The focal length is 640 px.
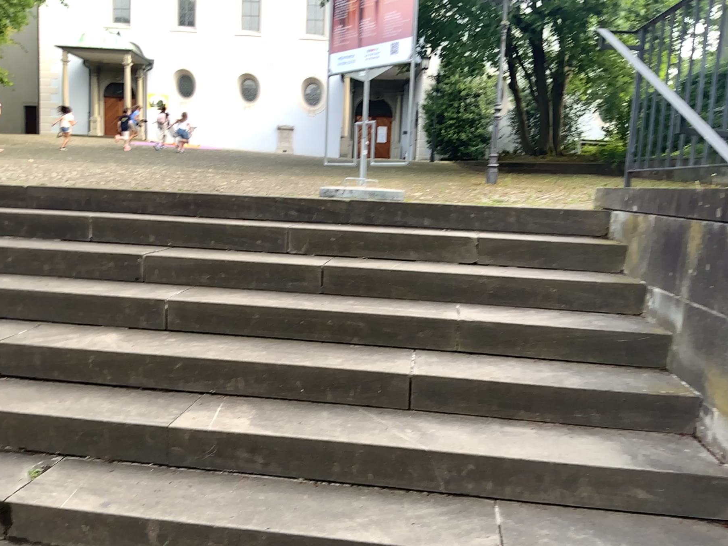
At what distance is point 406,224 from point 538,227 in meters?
0.70

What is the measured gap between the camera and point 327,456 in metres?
2.17

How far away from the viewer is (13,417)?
234 centimetres

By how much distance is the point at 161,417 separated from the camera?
2.27 metres

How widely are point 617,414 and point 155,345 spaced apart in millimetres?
1818

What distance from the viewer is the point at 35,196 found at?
3.91m

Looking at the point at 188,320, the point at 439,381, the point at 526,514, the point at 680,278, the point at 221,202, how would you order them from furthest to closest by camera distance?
1. the point at 221,202
2. the point at 188,320
3. the point at 680,278
4. the point at 439,381
5. the point at 526,514

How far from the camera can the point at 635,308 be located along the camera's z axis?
113 inches

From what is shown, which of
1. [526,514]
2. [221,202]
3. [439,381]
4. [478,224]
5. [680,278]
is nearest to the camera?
[526,514]

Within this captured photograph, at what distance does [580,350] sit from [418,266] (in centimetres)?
95

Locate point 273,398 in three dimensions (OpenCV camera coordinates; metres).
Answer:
(-0.34, 0.47, 2.42)

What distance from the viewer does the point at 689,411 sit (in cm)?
228

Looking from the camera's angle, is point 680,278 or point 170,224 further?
point 170,224

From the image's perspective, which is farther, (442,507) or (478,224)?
(478,224)

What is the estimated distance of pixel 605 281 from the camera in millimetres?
3068

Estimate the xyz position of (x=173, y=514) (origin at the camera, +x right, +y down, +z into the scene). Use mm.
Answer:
(-574, 727, 1936)

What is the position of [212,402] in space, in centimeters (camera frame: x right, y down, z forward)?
(-56, 48, 238)

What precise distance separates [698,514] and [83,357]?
230 centimetres

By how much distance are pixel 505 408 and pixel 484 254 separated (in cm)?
115

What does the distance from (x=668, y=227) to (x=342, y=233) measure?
5.27 ft

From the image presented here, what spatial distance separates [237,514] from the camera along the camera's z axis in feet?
6.34

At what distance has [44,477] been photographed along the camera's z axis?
2068 mm

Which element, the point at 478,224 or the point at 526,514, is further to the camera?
the point at 478,224
